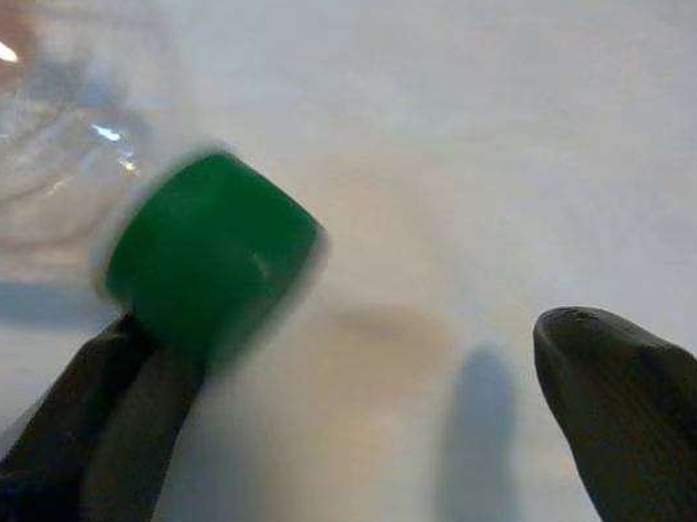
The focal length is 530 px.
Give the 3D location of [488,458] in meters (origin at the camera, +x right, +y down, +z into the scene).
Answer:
(0.031, 0.044, 0.118)

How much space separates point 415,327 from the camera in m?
0.13

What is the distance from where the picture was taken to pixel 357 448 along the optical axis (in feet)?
0.37

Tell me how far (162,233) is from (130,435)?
0.095 ft

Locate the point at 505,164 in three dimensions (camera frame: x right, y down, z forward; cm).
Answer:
(4.9, -3.0, 16.6)

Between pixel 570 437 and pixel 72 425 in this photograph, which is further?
pixel 570 437

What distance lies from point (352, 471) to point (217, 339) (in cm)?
4.8

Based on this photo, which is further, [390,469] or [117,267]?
[390,469]

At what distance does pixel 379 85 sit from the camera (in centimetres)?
16.4

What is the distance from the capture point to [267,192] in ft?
0.28

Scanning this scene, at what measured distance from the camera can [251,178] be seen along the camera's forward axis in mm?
87

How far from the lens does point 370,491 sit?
10.8 cm

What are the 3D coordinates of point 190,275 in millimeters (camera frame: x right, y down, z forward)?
(-24, 2, 78)

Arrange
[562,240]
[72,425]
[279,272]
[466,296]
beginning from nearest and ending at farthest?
[72,425]
[279,272]
[466,296]
[562,240]

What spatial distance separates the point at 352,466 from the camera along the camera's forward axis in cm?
11.0

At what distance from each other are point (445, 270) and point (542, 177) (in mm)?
58

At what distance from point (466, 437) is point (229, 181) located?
0.257 feet

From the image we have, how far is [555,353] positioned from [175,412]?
0.07 metres

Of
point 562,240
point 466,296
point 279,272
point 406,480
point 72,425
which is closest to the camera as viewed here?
point 72,425

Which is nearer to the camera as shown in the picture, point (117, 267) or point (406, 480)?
point (117, 267)

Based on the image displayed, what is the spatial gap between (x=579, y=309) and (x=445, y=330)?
3.5 cm

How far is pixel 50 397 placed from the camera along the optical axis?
0.216 ft

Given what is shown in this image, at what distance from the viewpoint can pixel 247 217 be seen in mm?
81
